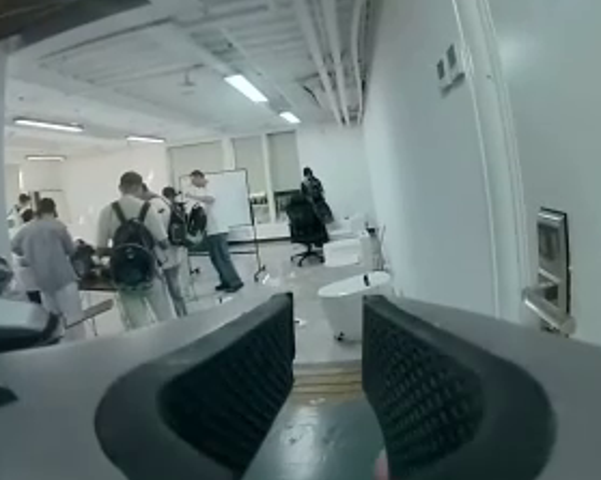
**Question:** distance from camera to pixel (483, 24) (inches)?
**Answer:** Maybe 17.9 in.

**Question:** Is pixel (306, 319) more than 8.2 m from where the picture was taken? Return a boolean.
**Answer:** False

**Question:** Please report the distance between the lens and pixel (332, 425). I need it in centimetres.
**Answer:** Roughly 171.5 cm.

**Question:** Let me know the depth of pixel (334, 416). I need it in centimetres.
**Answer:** Around 178.4 cm.

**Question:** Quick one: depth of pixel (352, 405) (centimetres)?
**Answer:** The camera is 184.8 cm from pixel (352, 405).

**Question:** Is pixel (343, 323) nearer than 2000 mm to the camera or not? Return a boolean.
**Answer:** False

